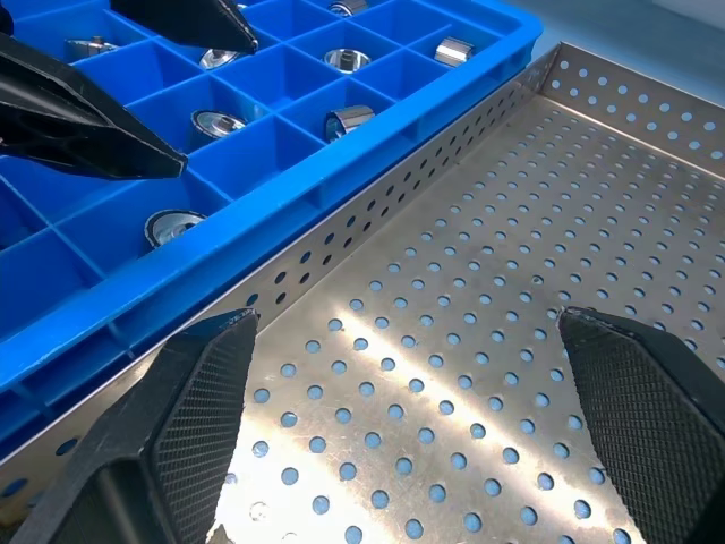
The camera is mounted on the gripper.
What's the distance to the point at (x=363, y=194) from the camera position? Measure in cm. 21.0
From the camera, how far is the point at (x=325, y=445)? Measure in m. 0.181
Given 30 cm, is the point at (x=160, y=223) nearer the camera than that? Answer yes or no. Yes
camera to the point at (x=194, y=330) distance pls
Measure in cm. 8.3
